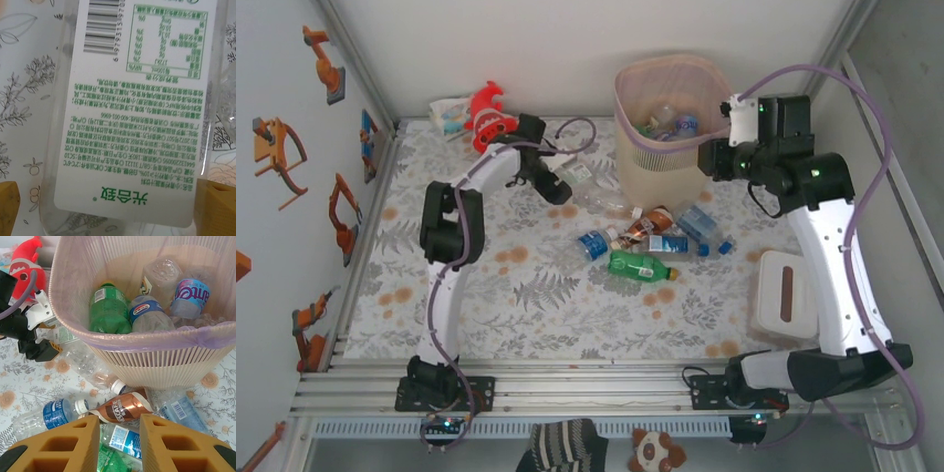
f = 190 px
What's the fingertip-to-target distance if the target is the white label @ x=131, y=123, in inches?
1.6 inches
